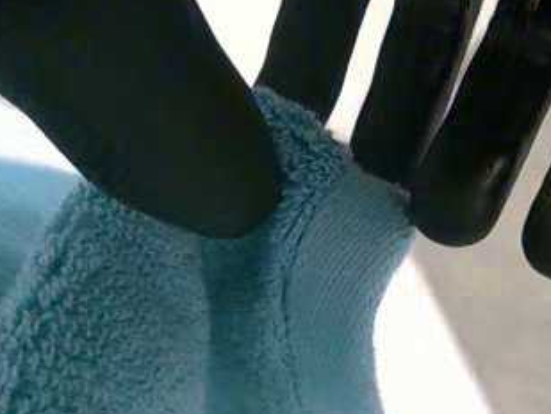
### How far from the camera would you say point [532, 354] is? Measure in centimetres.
64.2 centimetres.

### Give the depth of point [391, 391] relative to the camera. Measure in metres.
0.499 metres.

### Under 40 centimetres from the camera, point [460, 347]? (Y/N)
N.

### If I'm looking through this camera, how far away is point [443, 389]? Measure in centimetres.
58.3 centimetres.

